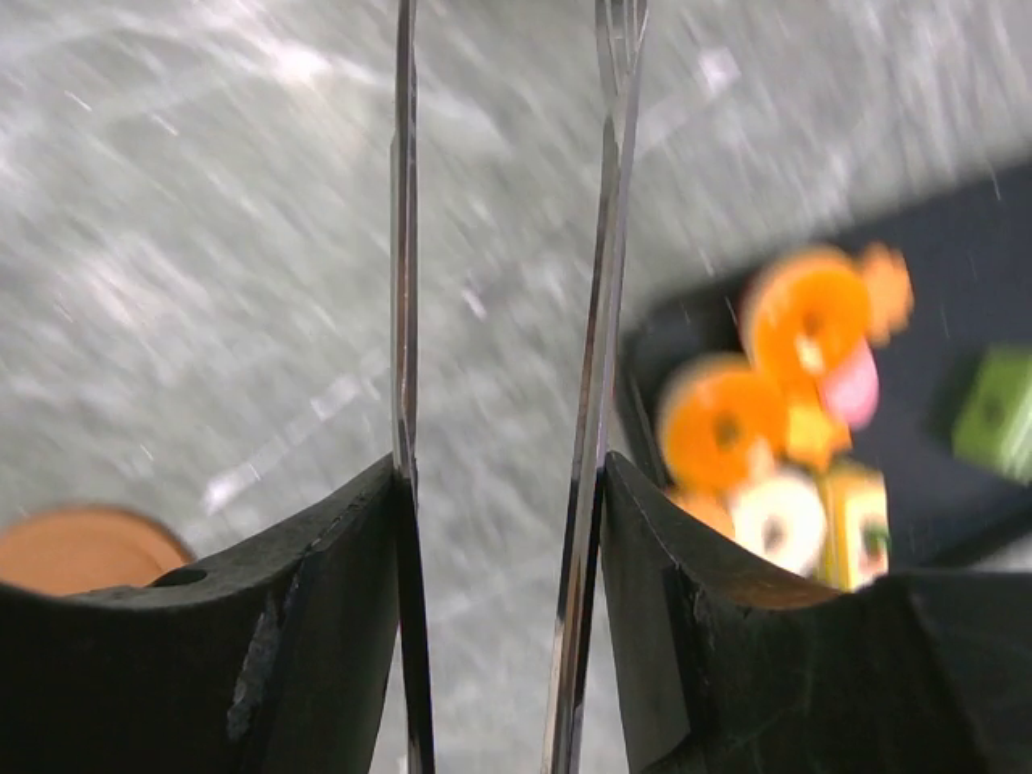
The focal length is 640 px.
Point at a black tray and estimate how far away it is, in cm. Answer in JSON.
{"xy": [965, 241], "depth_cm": 36.6}
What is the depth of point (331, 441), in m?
0.288
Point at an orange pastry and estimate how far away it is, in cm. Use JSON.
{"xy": [721, 428], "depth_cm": 30.8}
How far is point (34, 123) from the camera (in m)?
0.235
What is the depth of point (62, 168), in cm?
24.0
